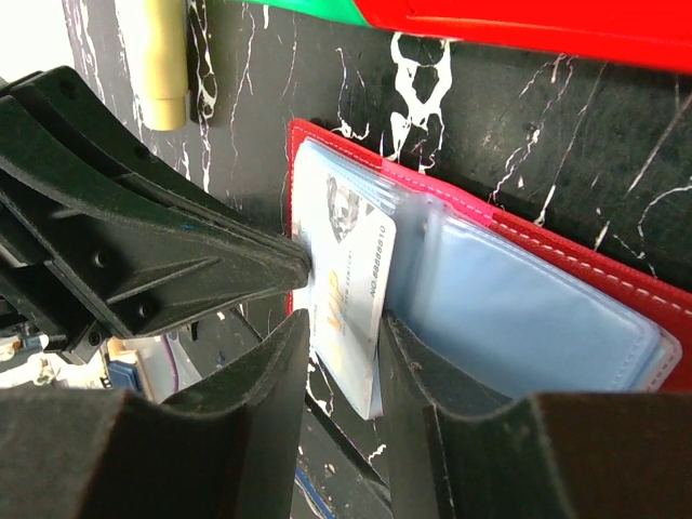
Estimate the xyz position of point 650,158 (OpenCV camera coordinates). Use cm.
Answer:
(6.3, -2.2, 8.7)

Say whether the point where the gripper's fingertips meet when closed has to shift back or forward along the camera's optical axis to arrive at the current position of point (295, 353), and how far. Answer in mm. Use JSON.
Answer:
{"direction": "back", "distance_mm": 39}

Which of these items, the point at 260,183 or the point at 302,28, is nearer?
the point at 302,28

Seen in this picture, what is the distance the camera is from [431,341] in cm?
13.3

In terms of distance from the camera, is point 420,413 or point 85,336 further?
point 85,336

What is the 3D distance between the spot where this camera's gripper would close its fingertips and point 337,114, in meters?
0.076

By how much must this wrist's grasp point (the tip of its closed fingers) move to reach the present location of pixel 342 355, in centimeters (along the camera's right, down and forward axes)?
(0.0, 1.7, 2.0)

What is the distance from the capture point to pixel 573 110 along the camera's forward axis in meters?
0.096

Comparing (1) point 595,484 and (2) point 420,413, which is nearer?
(1) point 595,484

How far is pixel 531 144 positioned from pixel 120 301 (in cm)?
16.0

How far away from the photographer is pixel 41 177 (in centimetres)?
13.5

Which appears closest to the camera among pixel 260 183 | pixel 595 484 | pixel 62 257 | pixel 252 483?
pixel 595 484

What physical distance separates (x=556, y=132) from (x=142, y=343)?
2.211 feet

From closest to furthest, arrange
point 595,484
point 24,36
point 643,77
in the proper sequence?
point 595,484
point 643,77
point 24,36

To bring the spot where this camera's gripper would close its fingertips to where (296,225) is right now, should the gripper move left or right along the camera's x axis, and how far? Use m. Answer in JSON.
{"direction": "left", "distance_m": 0.020}

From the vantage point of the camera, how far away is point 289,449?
9.8cm

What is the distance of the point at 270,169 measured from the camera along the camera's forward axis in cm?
20.8

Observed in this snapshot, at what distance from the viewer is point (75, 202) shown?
14.0 cm

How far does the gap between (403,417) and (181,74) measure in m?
0.239

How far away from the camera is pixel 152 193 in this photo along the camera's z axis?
0.161 metres

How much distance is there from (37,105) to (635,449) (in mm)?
186

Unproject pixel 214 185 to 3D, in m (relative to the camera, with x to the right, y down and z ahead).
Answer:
(-0.083, -0.049, 0.267)

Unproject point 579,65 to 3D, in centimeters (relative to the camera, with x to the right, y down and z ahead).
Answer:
(5.1, -4.4, 9.2)

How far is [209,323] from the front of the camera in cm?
35.5

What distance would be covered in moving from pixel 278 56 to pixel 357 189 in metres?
0.084

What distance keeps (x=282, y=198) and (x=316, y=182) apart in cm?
5.1

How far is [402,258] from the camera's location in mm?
131
